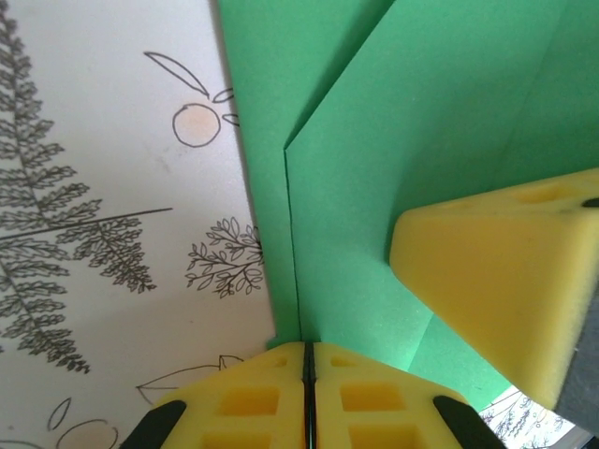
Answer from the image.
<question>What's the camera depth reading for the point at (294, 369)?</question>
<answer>7.4cm</answer>
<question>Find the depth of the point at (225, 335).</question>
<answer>8.2cm</answer>
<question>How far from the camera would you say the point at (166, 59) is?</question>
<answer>6.1cm</answer>
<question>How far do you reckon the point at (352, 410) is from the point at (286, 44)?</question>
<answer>7.0cm</answer>
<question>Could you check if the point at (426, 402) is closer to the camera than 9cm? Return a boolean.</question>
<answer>True</answer>
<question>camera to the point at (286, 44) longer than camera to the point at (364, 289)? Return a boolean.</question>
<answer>False</answer>
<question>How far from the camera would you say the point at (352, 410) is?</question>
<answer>7.0cm</answer>
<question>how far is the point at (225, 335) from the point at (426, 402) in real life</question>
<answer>4.4cm</answer>
